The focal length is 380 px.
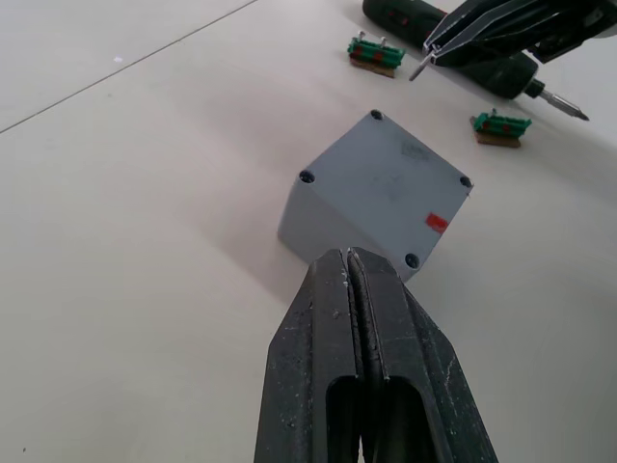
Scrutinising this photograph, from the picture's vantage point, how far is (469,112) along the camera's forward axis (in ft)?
1.12

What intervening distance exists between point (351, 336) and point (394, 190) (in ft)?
0.45

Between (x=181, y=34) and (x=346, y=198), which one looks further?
(x=181, y=34)

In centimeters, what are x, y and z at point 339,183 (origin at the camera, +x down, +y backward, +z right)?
(-2.2, -18.3, 1.5)

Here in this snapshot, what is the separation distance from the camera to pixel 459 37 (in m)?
0.18

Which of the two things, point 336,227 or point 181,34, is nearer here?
point 336,227

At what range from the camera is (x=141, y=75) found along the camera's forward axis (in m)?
0.26

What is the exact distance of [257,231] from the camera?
22.3 centimetres

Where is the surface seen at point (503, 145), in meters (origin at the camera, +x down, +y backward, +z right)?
(-0.074, -0.328, 0.170)

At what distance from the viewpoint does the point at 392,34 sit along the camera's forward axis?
369 millimetres

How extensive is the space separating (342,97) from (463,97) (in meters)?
0.13

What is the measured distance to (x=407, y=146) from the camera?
0.691 ft

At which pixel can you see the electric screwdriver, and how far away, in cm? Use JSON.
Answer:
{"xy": [503, 77], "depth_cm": 34.1}

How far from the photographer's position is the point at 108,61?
261 millimetres

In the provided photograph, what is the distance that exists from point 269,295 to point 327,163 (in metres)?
0.08

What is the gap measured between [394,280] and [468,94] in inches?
13.37

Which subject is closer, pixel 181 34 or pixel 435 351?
pixel 435 351

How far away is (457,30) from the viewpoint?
18.0 centimetres
